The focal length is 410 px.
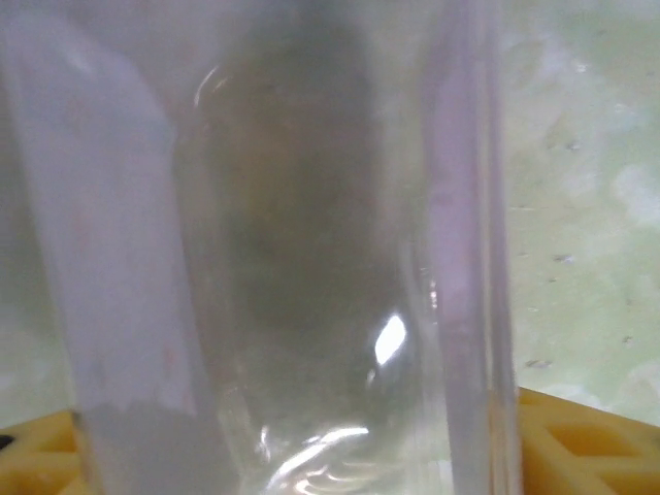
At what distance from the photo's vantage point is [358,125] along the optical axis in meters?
0.102

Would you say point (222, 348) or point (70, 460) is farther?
point (222, 348)

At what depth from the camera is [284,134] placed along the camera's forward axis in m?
0.100

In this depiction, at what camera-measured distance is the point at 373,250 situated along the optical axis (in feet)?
0.352

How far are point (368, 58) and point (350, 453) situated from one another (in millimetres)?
107

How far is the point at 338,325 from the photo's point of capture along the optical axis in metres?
0.109

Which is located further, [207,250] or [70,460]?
[207,250]

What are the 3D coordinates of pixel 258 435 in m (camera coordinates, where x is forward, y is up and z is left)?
(0.110, -0.051, 0.020)

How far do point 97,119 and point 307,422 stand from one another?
9.4cm

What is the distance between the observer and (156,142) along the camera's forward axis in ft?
0.315

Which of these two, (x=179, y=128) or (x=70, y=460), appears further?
(x=179, y=128)

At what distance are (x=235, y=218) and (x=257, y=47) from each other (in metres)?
0.041

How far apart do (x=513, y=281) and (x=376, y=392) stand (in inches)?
1.95

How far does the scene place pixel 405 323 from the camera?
112 mm

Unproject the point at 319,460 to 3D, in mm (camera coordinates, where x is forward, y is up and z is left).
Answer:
(114, -60, 3)

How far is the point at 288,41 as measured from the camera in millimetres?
97

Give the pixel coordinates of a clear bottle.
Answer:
(309,258)

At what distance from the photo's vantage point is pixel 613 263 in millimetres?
117
